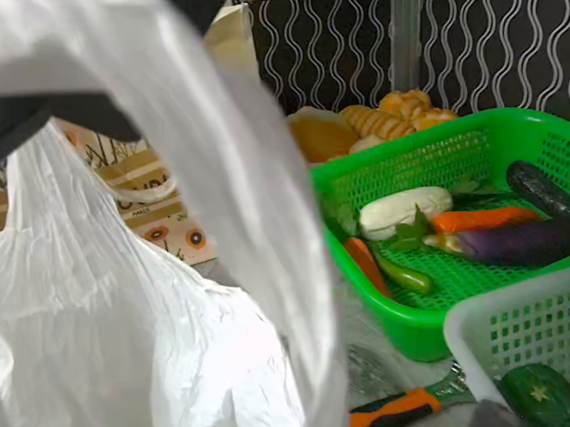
> The surface at (490,230) and the surface at (457,376): which of them is farther from the lens?
the surface at (490,230)
> Tell me how far into the scene the surface at (492,267) sits, measured from the camera.
61.0 centimetres
> Can you tell me whether the surface at (456,391) or the surface at (447,125) is closer to the camera?
the surface at (456,391)
> Looking at this photo, would you say the surface at (565,318) is nearer to the camera than the surface at (366,333)? Reply YES or NO.
YES
> Compute the norm of the vector from the surface at (447,125) to the surface at (565,318).
29.9 centimetres
> What is the direct line distance between the surface at (492,267) and the surface at (456,391)?
16.7 centimetres
